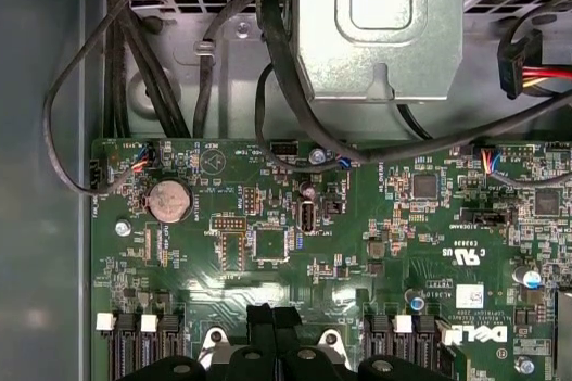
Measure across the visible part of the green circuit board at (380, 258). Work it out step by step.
True span ≈ 23.0 cm
Endpoints: (92, 213), (561, 287)
Span in the image = √((561 − 92)² + (287 − 213)²) = 475 px
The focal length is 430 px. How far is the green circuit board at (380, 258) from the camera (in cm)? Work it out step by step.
Distance from the camera = focal length × true span ÷ span in the image = 430 × 23.0 ÷ 475 = 20.8 cm
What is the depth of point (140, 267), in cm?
21.1
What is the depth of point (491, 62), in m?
0.22
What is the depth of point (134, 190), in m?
0.21
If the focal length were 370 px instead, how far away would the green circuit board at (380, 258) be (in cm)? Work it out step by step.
Distance from the camera = focal length × true span ÷ span in the image = 370 × 23.0 ÷ 475 = 17.9 cm
